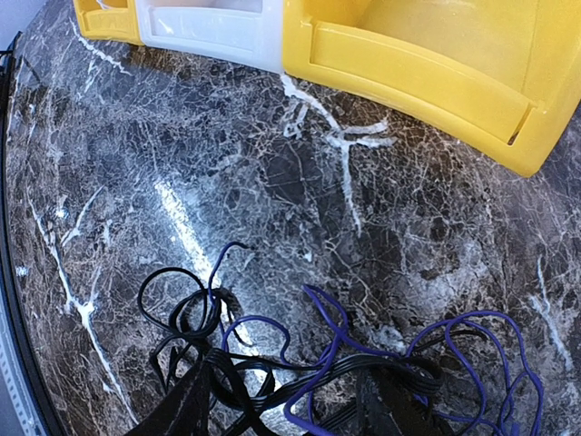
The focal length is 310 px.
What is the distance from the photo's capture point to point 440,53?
0.135 metres

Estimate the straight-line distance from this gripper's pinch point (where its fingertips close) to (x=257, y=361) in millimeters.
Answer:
58

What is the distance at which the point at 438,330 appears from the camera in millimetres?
121

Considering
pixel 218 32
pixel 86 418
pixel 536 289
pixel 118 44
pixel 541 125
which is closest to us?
pixel 541 125

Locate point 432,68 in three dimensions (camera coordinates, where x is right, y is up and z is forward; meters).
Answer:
(0.056, 0.056, 0.097)

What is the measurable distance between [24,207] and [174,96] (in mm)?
230

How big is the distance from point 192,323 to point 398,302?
0.362 ft

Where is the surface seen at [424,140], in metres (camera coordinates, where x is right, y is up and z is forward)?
(0.068, 0.038, 0.136)

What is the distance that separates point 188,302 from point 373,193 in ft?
0.377

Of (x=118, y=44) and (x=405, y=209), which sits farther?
(x=118, y=44)

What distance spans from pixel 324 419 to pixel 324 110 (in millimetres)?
156

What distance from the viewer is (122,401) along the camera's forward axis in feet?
0.572

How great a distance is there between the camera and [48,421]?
0.206 m

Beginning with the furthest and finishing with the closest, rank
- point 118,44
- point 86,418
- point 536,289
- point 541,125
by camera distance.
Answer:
point 118,44
point 86,418
point 536,289
point 541,125

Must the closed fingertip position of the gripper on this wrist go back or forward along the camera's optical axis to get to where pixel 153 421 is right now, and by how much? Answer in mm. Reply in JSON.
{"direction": "back", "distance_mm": 35}

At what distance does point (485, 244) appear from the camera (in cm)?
11.9

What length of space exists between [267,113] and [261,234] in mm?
67

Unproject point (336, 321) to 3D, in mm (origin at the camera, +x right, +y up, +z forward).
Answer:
(25, -47, 138)

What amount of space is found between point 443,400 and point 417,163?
0.113 metres

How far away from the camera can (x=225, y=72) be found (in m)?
0.184

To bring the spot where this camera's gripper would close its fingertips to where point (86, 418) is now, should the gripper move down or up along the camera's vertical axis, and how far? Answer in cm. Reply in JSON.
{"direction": "down", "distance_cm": 11.3}

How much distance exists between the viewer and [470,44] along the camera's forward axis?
5.10 inches

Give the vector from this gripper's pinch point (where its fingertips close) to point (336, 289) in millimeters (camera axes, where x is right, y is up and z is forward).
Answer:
(25, 19, 47)

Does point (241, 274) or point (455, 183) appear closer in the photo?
point (455, 183)

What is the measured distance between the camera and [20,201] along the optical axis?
26.7cm

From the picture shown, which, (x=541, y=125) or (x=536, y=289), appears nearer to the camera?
(x=541, y=125)

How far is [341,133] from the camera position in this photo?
15.1cm
